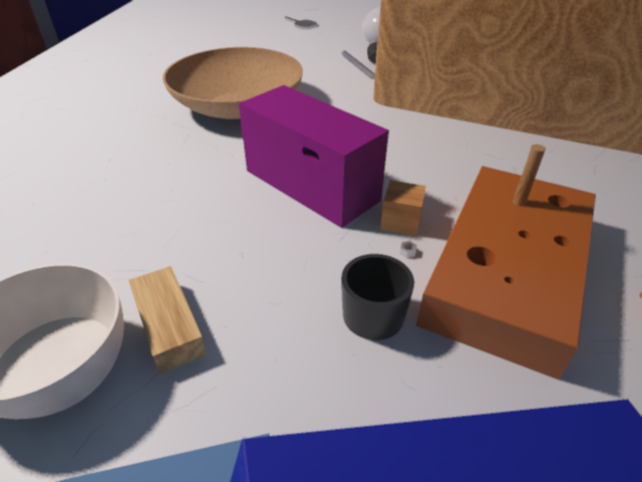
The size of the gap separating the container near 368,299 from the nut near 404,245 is 1.3 inches.
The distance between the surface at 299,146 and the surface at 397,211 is 3.0 inches.
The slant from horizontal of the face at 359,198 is 90 degrees.
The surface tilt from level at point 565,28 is 90 degrees.
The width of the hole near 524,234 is 0.3 inches.
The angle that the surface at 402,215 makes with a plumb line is 0 degrees.
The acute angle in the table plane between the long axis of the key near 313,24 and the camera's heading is 43 degrees.
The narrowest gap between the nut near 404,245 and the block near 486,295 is 0.7 inches.
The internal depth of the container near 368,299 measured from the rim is 0.9 inches.
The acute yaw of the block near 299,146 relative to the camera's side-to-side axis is 44 degrees.
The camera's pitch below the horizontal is 42 degrees.
